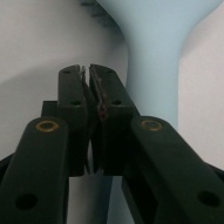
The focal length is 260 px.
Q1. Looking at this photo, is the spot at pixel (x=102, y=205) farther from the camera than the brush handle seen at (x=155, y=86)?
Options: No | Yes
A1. Yes

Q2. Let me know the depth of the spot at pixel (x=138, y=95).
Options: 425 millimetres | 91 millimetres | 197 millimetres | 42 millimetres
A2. 91 millimetres

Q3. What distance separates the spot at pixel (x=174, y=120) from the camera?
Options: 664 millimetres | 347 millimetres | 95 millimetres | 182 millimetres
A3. 95 millimetres

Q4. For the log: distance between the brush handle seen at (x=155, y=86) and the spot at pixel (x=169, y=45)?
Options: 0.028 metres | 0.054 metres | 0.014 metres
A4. 0.014 metres

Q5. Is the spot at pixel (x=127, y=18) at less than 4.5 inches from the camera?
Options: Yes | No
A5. Yes

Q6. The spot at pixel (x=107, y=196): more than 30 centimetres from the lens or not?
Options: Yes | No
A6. No

